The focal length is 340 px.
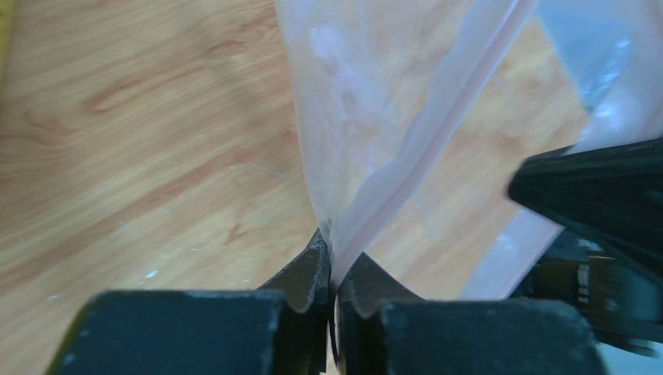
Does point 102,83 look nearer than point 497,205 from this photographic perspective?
Yes

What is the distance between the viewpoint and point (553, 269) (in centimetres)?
38.2

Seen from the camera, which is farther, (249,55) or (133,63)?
(249,55)

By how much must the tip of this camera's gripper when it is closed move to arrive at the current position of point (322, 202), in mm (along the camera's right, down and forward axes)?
(-14, -5, 198)

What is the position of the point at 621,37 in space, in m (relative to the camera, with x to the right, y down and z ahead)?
(0.416, -0.225, 0.489)

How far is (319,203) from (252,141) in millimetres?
90

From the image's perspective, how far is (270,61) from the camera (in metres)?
0.343

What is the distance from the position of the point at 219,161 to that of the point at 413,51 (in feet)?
0.870

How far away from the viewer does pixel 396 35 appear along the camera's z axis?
0.404 metres

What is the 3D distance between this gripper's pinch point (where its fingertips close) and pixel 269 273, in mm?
192

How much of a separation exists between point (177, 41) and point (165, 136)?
0.092 m

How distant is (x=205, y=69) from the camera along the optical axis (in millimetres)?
320

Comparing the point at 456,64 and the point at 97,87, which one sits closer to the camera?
the point at 97,87

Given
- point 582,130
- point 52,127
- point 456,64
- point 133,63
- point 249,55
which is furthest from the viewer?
point 582,130

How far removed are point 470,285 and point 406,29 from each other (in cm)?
31.7

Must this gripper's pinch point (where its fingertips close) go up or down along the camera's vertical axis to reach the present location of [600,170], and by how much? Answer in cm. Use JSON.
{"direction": "up", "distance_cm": 2.3}

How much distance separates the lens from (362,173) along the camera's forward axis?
0.369 meters

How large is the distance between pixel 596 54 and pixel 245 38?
20.26 inches

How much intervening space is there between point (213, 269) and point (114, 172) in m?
0.118

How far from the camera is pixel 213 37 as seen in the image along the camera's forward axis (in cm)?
32.6

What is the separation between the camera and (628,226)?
0.316 feet

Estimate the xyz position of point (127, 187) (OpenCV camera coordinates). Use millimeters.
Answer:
(-181, -3, 288)

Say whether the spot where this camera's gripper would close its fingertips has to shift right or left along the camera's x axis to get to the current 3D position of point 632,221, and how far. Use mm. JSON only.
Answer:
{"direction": "right", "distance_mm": 85}

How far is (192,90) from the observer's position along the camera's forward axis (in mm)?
315

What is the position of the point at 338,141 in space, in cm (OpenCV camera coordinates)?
(0.1, -5.3, 36.4)

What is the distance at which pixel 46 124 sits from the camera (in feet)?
0.898

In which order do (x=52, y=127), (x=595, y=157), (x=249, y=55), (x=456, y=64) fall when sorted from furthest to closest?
(x=456, y=64) → (x=249, y=55) → (x=52, y=127) → (x=595, y=157)
